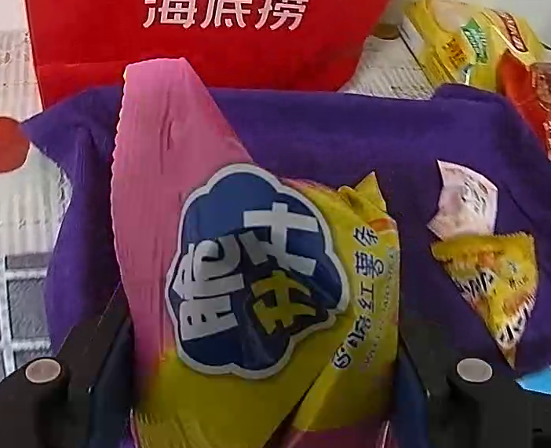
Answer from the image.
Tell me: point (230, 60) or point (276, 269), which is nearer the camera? point (276, 269)
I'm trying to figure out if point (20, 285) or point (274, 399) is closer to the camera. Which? point (274, 399)
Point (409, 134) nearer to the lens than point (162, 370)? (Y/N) N
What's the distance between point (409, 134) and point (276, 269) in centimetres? 29.1 cm
